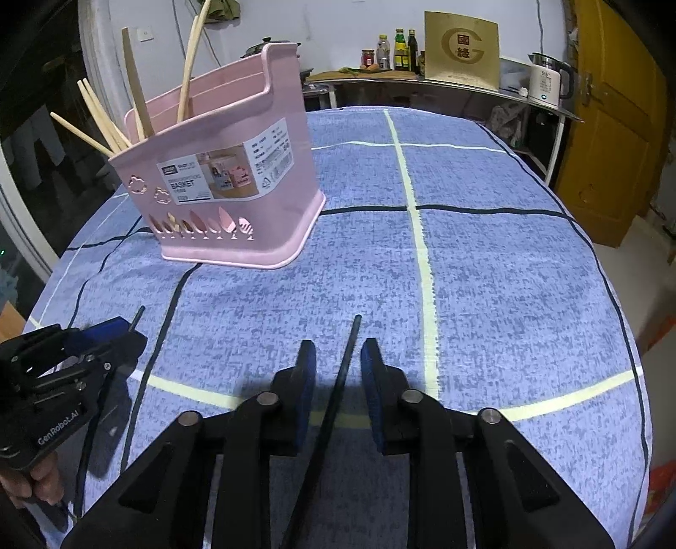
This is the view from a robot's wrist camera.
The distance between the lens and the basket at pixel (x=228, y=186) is 5 in.
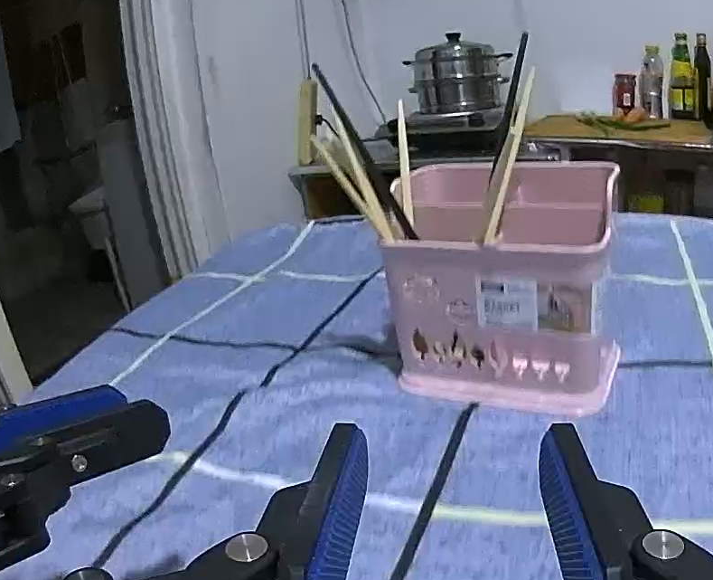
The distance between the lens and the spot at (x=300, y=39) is 59 in.
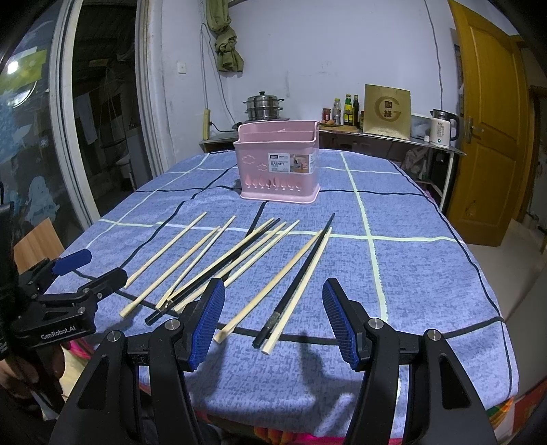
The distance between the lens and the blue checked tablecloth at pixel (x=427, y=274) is 8 in.
